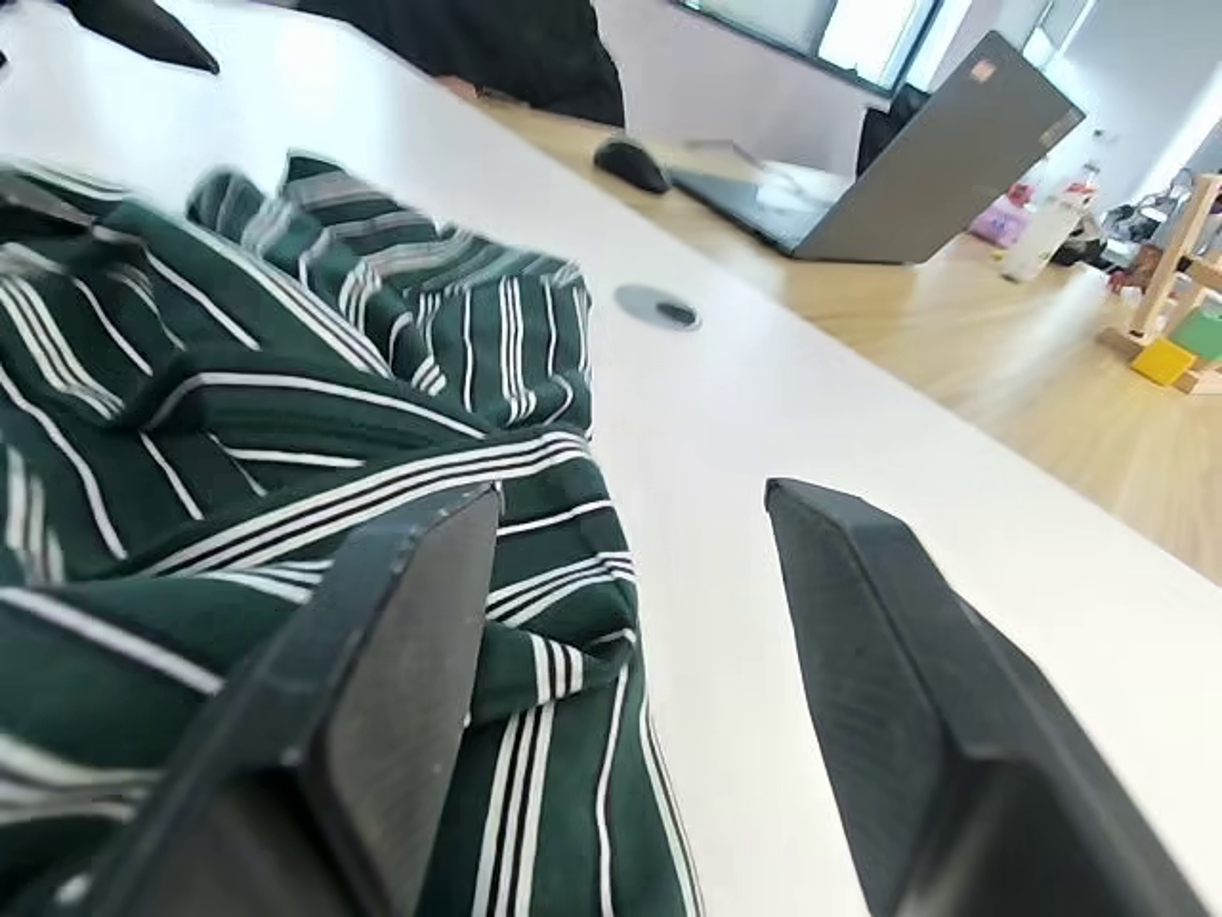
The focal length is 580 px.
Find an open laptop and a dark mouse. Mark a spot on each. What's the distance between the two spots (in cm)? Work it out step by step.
Open laptop: pixel (917, 180), depth ~ 59.9 cm
Dark mouse: pixel (631, 165), depth ~ 62.2 cm
Gap in the image plane ~ 29.6 cm
Depth gap = 62.2 - 59.9 = 2.3 cm
Straight-line distance = sqrt(gap in the image plane**2 + depth gap**2) = sqrt(29.6**2 + 2.3**2) = 29.7 cm
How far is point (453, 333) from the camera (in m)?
0.254
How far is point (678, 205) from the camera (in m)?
0.616
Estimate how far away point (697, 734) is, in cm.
15.4
